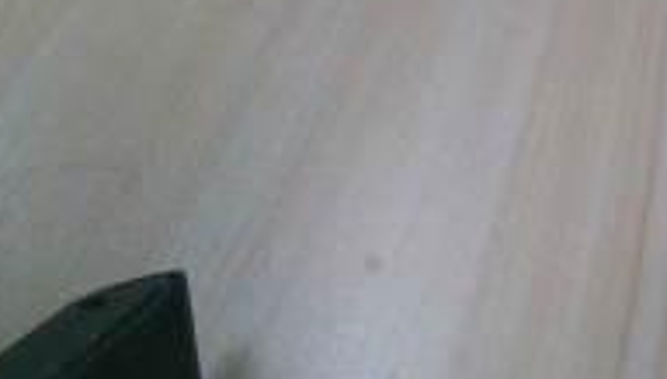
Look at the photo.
Q1. Find which of the surface at column 237, row 123 and the surface at column 599, row 293 lies farther from the camera.
A1. The surface at column 237, row 123.

Q2. Please compare the surface at column 654, row 168 and the surface at column 231, row 36 and say which is nearer to the camera.
A2. The surface at column 654, row 168.

Q3. From where this photo was taken, how far away is the surface at column 387, row 165, in centimeters?
A3. About 11.7 centimetres.

